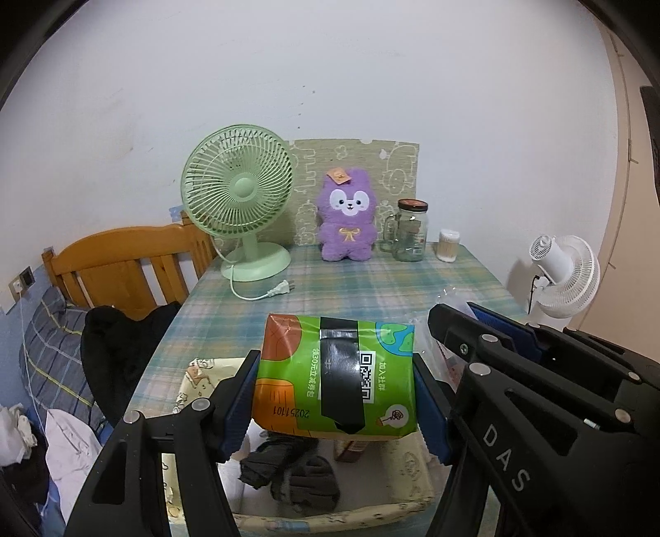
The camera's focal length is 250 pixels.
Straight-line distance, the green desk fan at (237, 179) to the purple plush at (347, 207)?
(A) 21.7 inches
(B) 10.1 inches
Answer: B
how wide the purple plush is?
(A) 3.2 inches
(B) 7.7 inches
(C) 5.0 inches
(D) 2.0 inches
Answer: C
